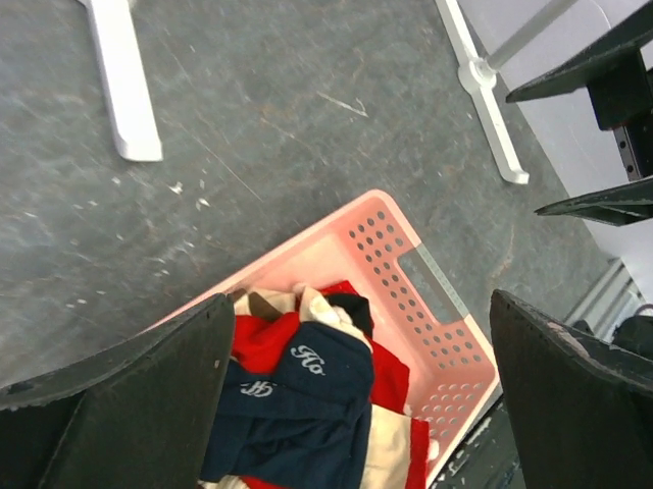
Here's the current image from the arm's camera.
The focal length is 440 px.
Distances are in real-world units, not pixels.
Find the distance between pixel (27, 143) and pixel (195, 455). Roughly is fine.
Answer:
0.33 m
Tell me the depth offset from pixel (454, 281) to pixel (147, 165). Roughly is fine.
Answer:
-0.13 m
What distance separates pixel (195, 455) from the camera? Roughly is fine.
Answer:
0.12 m
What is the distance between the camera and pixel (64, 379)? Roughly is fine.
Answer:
0.08 m
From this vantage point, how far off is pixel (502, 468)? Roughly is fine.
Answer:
0.46 m
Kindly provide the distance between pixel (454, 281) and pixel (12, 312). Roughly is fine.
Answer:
0.42 m
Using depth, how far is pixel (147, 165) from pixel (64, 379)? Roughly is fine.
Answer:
0.34 m
